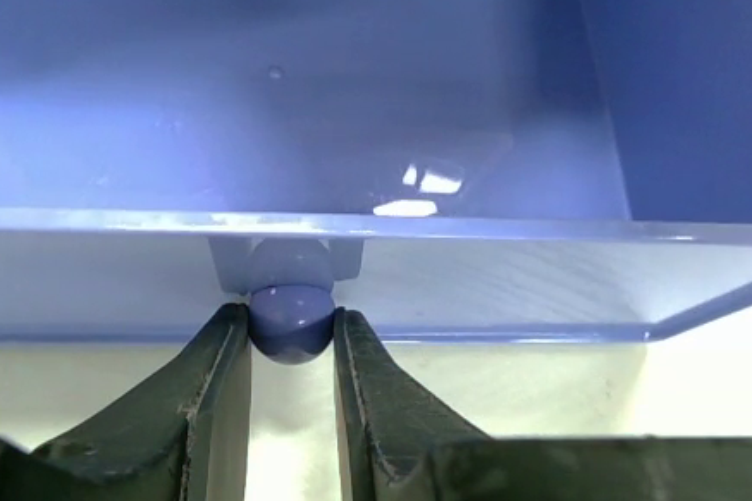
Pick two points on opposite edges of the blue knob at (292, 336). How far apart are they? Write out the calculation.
Real size ≈ 1.6 cm
Edges: (292, 286), (292, 364)
Size in the image = 364 − 286 = 78 px
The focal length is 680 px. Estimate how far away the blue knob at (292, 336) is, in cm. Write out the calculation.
Distance from the camera = focal length × real size ÷ size in the image = 680 × 1.6 ÷ 78 = 13.9 cm
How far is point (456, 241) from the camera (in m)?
0.11
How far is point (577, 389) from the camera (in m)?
0.18
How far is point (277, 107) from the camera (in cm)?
19.5
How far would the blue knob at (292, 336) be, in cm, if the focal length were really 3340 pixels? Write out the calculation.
Distance from the camera = focal length × real size ÷ size in the image = 3340 × 1.6 ÷ 78 = 68.5 cm
